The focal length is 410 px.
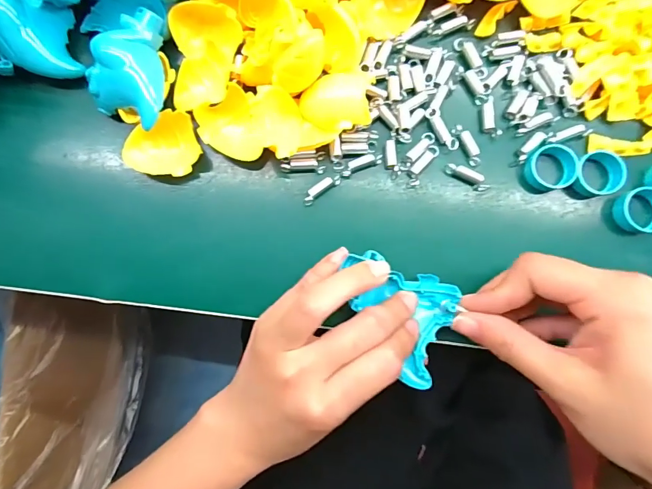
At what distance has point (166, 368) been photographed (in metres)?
0.80

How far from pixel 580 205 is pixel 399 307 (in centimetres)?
12.7

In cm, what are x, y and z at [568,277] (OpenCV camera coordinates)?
(10.6, 1.4, 18.8)

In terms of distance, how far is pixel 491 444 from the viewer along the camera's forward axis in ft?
1.13

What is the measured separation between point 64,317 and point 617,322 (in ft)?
2.17

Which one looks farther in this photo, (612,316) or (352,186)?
(352,186)

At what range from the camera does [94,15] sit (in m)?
0.26

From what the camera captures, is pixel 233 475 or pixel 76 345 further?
pixel 76 345

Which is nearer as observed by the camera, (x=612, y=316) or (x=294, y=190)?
(x=612, y=316)

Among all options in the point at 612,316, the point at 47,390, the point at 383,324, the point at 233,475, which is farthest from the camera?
the point at 47,390

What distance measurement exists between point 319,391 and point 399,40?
8.26 inches

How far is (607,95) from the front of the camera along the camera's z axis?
0.24m

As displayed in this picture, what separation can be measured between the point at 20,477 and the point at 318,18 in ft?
2.33

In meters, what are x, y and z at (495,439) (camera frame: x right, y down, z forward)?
(0.134, 0.156, 0.346)

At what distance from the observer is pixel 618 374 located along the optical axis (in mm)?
174

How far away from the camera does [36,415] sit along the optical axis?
0.58 metres

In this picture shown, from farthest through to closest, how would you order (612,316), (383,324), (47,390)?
1. (47,390)
2. (383,324)
3. (612,316)

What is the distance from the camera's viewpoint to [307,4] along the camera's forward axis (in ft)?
0.77

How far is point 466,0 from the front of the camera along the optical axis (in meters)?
0.25

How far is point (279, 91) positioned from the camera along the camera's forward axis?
9.06 inches

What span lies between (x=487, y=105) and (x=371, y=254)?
120 millimetres

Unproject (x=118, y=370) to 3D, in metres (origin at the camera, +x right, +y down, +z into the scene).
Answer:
(-0.357, 0.215, 0.684)

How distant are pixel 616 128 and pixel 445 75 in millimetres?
107
